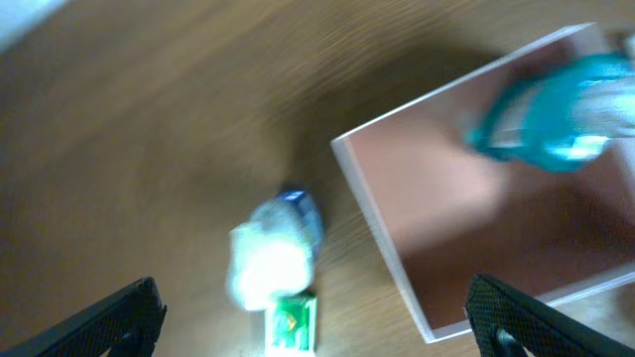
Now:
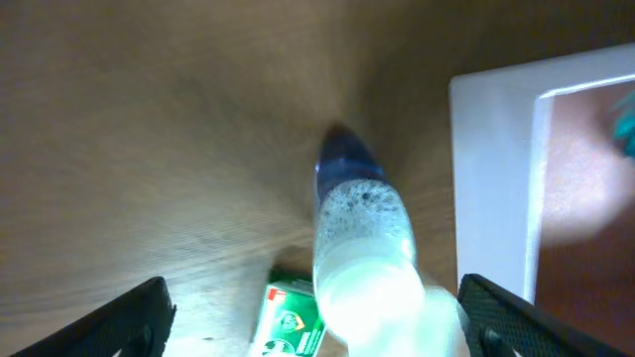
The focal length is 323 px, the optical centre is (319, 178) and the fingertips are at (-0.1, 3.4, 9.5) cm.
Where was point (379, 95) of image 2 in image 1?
[299, 160]
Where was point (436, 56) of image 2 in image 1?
[320, 130]
